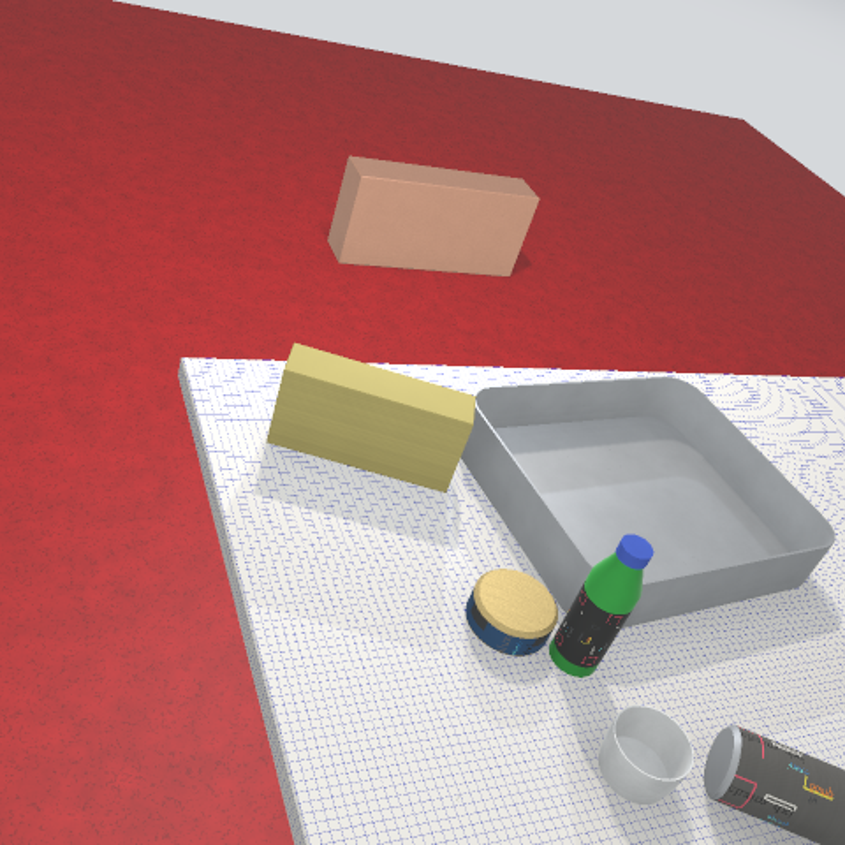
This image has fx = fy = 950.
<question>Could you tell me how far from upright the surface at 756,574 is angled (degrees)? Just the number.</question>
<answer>0</answer>
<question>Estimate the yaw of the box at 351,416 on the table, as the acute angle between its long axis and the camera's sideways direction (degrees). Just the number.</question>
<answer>5</answer>
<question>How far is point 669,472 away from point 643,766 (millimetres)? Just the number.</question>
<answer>456</answer>
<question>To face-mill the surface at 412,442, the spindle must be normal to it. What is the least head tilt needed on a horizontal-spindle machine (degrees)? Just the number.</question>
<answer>0</answer>
